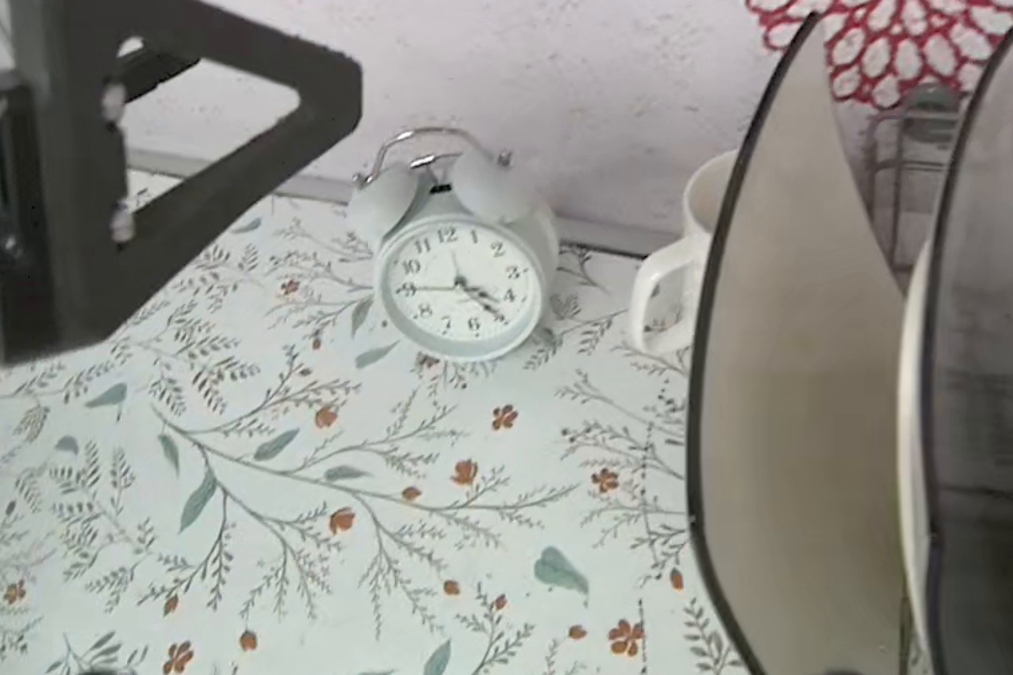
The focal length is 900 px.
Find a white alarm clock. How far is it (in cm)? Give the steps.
Location: (458, 229)
Edges: (375, 270), (549, 209)
Apparent span = sqrt((549 - 375)**2 + (270 - 209)**2) = 184 px
Real span ~ 10.8 cm
Depth = focal length * real span / apparent span = 900 * 10.8 / 184 = 52.8 cm
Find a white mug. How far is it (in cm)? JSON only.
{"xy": [645, 291], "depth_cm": 51.7}
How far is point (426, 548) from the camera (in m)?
0.49
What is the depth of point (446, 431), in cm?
54.2
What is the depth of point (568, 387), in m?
0.54
